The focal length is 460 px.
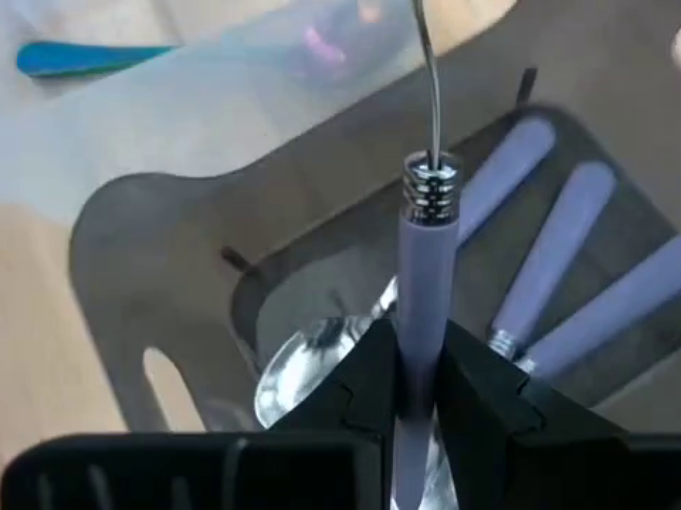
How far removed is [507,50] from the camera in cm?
21.0

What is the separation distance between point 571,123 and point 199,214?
16.9 cm

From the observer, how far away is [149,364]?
0.20 meters

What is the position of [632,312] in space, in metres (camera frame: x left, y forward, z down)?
(-0.109, 0.163, 0.022)

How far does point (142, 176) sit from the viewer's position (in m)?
0.22

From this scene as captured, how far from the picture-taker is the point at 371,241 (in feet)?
0.64

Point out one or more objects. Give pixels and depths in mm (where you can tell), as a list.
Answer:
- metal collar (422, 180): 75 mm
- lavender handle (422, 262): 80 mm
- thin metal stem (433, 85)
- silver bowl (305, 360): 156 mm

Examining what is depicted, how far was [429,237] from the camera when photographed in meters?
0.08

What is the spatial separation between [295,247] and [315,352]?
58 mm

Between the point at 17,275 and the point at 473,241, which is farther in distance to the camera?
the point at 17,275

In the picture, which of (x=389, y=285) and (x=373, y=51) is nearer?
(x=389, y=285)

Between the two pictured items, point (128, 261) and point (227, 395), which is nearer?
point (227, 395)

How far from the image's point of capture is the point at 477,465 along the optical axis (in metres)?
0.07

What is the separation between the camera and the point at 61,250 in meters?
0.22

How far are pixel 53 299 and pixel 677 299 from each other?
10.21 inches

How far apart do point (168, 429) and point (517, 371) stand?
159 mm

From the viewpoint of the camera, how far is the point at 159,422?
18.9 cm

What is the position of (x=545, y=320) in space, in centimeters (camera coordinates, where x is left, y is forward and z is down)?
(-7.9, 17.1, 2.5)
